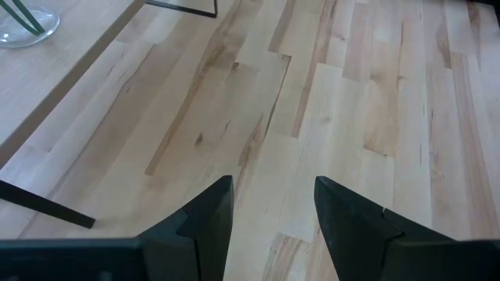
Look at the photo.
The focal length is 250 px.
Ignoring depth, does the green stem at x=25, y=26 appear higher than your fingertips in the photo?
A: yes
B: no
A
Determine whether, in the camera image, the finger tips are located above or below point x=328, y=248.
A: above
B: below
A
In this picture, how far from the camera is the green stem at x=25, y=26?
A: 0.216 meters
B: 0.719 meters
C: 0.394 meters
A
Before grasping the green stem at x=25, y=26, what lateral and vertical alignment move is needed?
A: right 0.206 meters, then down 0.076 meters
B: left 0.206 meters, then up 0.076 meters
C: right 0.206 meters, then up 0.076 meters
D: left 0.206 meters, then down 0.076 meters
B
